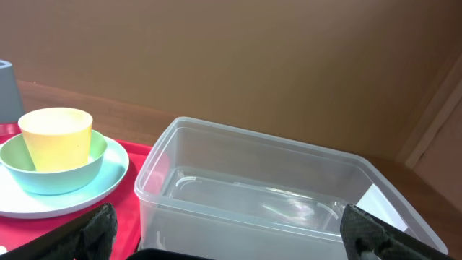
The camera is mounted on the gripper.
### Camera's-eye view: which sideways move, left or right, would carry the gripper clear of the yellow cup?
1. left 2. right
2

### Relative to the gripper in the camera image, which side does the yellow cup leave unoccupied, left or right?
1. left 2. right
2

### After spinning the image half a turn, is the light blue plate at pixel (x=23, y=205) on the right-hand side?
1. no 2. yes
2

